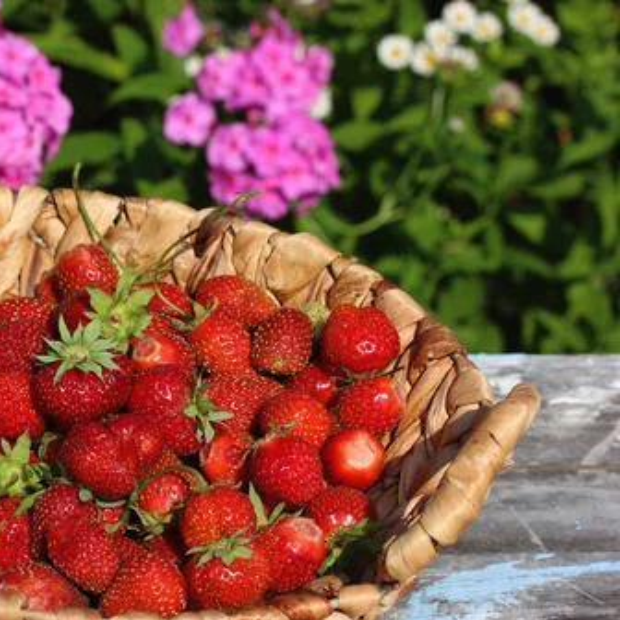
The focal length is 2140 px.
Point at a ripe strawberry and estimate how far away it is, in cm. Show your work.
Pixel: (82, 379)
Edges: (47, 416), (111, 342)
Span in the image = √((111 - 47)² + (416 - 342)²) = 98 px
True span ≈ 3.7 cm
Depth = focal length · true span / span in the image = 2140 · 3.7 / 98 = 80.8 cm
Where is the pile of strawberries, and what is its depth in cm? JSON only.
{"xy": [104, 438], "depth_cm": 77.1}
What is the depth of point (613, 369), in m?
0.998
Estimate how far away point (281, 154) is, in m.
1.134
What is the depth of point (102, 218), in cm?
91.4
